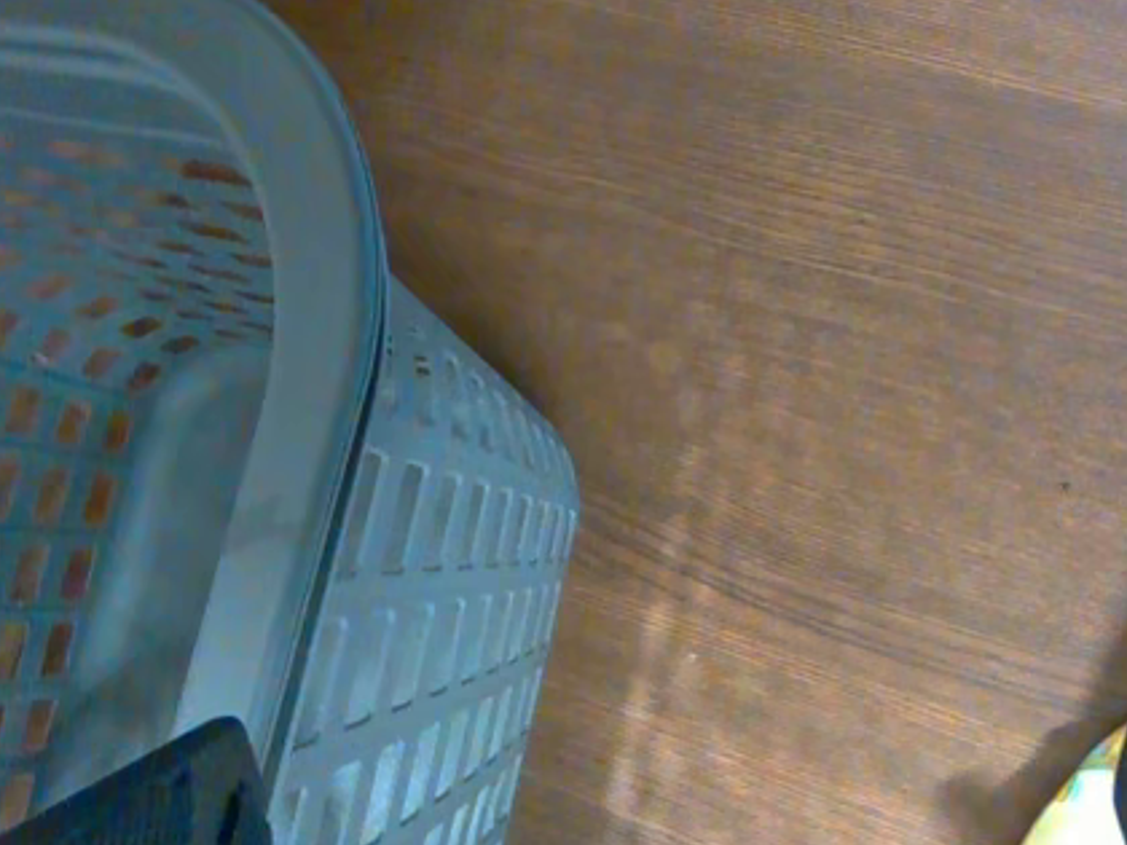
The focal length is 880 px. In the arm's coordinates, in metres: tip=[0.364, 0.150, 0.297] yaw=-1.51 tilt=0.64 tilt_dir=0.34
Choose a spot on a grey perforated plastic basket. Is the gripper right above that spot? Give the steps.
Grey perforated plastic basket: pixel (205, 497)
Going straight down, the gripper lands at: (830, 636)
Gap right in the picture ≈ -0.308 m
Gap up in the picture ≈ 0.064 m
Picture right, in the arm's axes = (cos(yaw), sin(yaw)) = (cos(-1.51), sin(-1.51)) = (0.061, -0.998)
Picture up, in the arm's axes = (-sin(yaw), cos(yaw)) = (0.998, 0.061)
Move = gap right × picture right + gap up × picture up = -0.308 × (0.061, -0.998) + 0.064 × (0.998, 0.061) = (0.045, 0.311) m
Goal = tip + move = (0.364, 0.150) + (0.045, 0.311) = (0.409, 0.461) m
Length of the move = √(0.045² + 0.311²) = 0.314 m
Lined up (within 0.02 m)? 0.314 ≥ 0.02, so no
